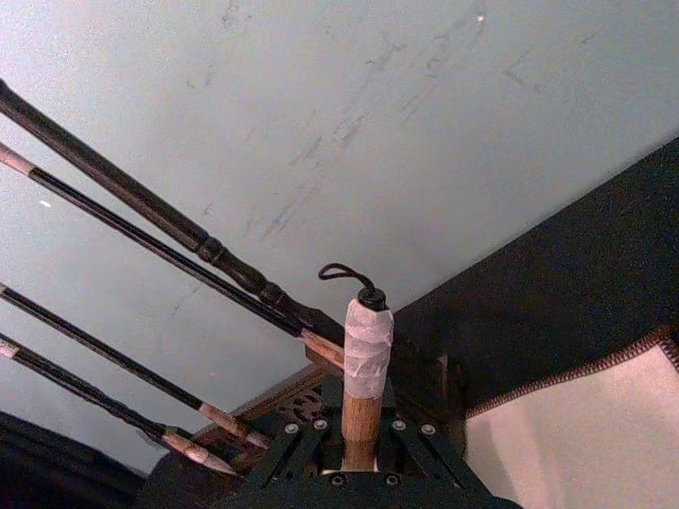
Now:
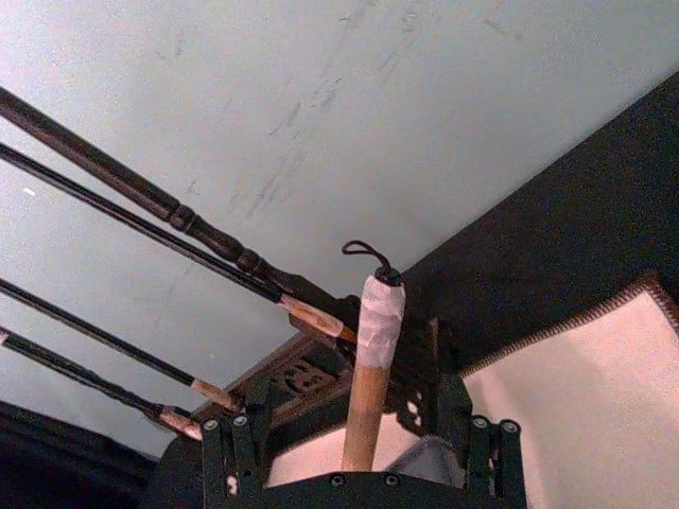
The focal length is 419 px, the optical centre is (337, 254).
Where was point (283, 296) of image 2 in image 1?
[303, 330]
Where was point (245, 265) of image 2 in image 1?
[267, 298]
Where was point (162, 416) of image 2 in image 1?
[165, 437]
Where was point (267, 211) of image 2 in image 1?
[280, 237]
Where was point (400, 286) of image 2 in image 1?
moved
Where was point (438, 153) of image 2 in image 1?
[452, 192]
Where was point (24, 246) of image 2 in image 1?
[35, 256]
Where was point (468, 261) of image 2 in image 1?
[477, 298]
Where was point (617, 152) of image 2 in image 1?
[628, 203]
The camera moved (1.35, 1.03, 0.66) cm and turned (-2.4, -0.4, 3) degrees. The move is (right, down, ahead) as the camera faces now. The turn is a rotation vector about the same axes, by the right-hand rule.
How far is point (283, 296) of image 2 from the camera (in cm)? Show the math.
Match in image 1: (303, 330)
Lens distortion: small
Corrected for the turn = (303, 330) rotated by (2.4, 0.4, -3) degrees = (310, 314)
Parallax in x = 310 - 283 = 27 px
Pixels from centre = 310 - 337 = -27 px
Depth = (focal length × move right - pixels from centre × move ahead) / parallax = (419 × 1.35 - (-27) × 0.66) / 27 = (565.65 - (-17.82)) / 27 = 583.47 / 27 = 21.6 cm
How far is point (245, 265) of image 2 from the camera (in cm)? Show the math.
Match in image 1: (267, 298)
Lens distortion: small
Corrected for the turn = (267, 298) rotated by (2.4, 0.4, -3) degrees = (272, 284)
Parallax in x = 272 - 245 = 27 px
Pixels from centre = 272 - 337 = -65 px
Depth = (focal length × move right - pixels from centre × move ahead) / parallax = (419 × 1.35 - (-65) × 0.66) / 27 = (565.65 - (-42.9)) / 27 = 608.55 / 27 = 22.5 cm
